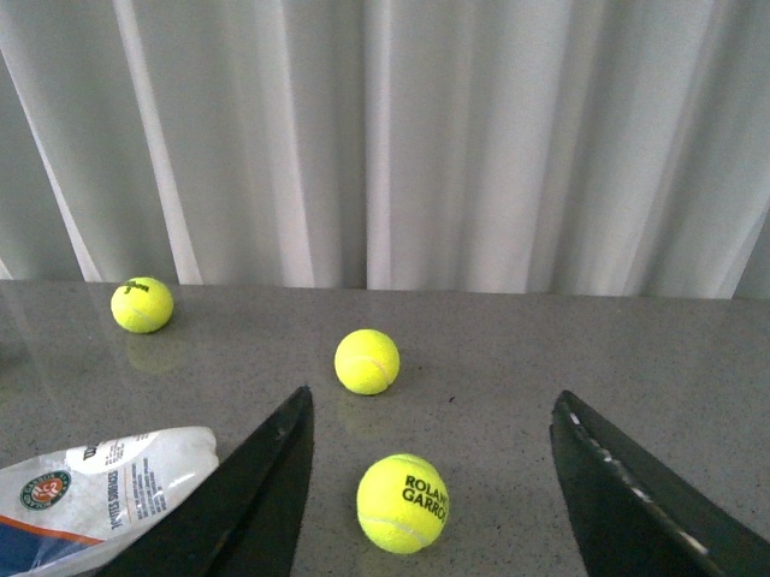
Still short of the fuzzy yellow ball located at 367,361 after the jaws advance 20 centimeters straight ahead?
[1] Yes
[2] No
1
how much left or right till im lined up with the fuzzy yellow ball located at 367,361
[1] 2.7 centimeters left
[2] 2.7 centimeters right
1
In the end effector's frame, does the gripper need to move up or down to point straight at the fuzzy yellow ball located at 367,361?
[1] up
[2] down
2
